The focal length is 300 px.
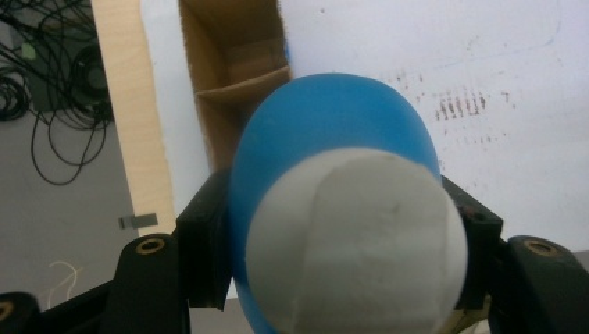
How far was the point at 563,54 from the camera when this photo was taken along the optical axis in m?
0.420

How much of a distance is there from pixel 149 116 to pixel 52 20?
3.441ft

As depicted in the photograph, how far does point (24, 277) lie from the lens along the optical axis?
1.272m

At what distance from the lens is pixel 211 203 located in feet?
0.252

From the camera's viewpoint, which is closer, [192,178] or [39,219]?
[192,178]

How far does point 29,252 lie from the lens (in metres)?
1.263

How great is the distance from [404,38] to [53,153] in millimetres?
1404

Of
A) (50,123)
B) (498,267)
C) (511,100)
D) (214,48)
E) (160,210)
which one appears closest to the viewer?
(498,267)

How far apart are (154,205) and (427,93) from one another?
1.526ft

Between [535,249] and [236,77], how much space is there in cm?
43.8

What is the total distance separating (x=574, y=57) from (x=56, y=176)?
161.2 centimetres

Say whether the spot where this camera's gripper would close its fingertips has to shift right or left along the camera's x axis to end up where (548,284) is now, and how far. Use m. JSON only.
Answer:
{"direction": "right", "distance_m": 0.039}

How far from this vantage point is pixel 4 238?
1.266m

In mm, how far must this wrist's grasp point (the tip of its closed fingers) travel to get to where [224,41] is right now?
376

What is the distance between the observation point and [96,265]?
4.080 ft

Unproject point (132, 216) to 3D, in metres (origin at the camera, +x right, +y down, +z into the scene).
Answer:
(-0.277, 0.084, 0.513)

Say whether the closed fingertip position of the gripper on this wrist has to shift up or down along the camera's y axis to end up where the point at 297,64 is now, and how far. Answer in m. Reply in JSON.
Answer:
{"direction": "up", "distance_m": 0.161}

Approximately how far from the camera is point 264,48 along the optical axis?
0.445 meters

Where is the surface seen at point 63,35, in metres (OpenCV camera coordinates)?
(-0.881, -0.501, 1.137)

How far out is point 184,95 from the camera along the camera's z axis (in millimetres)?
475

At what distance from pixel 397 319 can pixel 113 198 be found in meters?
1.393

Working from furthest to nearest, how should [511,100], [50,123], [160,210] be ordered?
[50,123]
[160,210]
[511,100]

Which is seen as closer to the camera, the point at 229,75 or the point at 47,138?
the point at 229,75

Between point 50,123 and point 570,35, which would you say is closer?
point 570,35

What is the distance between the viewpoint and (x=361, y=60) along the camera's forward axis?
0.442 meters

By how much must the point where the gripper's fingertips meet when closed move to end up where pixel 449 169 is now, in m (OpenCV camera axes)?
(0.217, -0.005, 0.328)

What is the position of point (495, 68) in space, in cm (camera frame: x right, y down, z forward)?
(28.6, -14.1, 42.8)
